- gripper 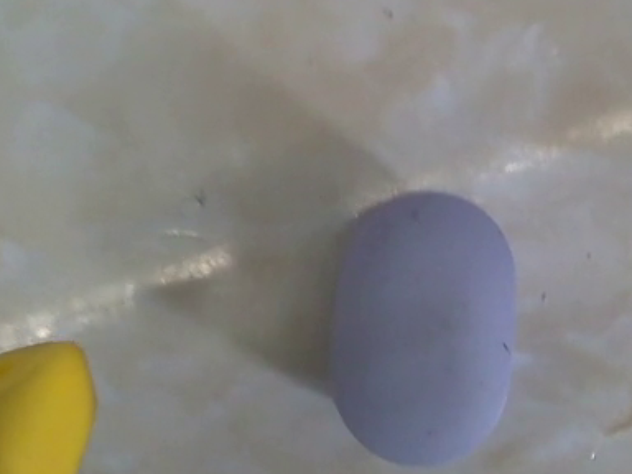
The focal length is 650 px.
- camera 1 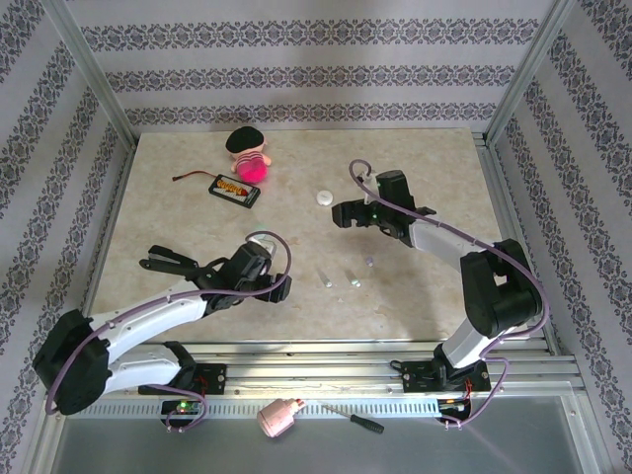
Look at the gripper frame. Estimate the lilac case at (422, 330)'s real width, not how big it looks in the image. I'd put it at 4.1 centimetres.
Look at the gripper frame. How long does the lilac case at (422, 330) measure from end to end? Roughly 5.8 centimetres at its longest.
